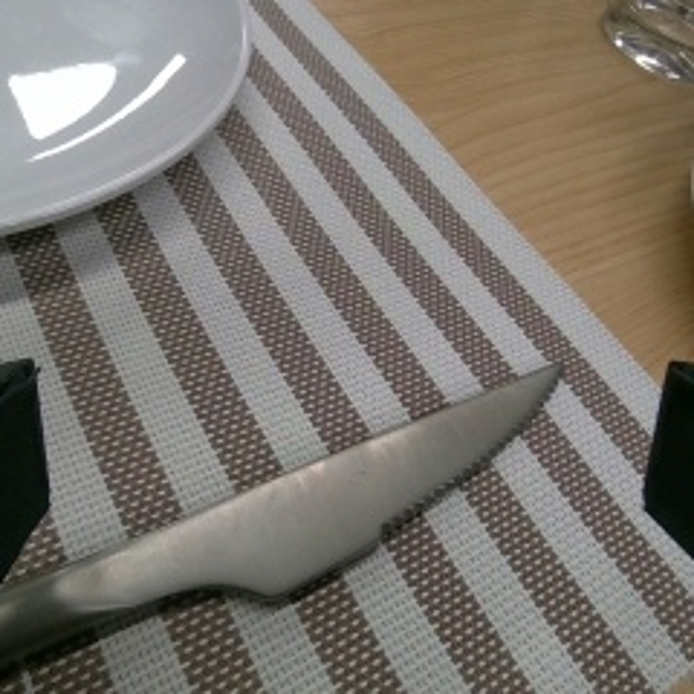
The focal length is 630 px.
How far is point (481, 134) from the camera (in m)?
0.22
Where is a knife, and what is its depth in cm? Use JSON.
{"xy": [261, 542], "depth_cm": 12.0}
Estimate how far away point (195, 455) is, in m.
0.13
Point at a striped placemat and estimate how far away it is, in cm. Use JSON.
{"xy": [299, 296], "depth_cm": 16.1}
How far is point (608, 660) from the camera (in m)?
0.12
